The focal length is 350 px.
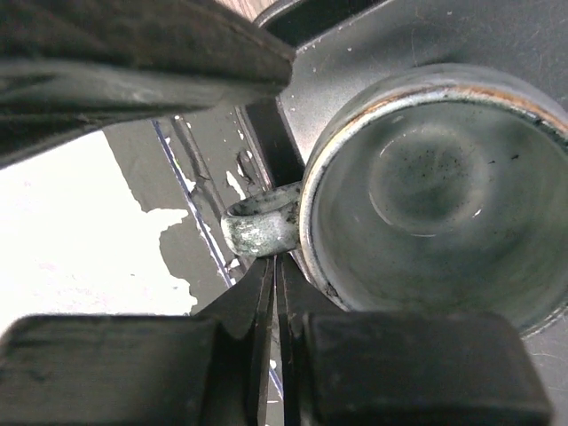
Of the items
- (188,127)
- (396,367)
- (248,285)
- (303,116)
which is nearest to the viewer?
(396,367)

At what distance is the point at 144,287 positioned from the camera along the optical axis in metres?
0.264

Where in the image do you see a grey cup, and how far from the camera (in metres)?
(426, 186), 0.167 metres

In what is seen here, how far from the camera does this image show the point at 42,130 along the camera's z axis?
0.174ft

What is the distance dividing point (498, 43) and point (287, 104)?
0.099m

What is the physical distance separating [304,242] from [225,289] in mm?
137

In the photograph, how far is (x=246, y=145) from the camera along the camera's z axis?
20.3 centimetres

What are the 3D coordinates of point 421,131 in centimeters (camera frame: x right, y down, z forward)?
(6.4, -3.9, 15.7)

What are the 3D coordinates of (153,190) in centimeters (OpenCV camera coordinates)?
(-8.4, -1.8, 23.3)

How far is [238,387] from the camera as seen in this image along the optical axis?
0.061 meters

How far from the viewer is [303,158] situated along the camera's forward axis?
0.193m

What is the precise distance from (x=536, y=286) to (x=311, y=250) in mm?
78

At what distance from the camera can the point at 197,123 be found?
21.0cm

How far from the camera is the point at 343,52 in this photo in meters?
0.170

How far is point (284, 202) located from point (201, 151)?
10.4 centimetres

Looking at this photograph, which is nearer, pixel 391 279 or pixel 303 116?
pixel 391 279

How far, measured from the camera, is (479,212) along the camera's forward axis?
0.515 feet
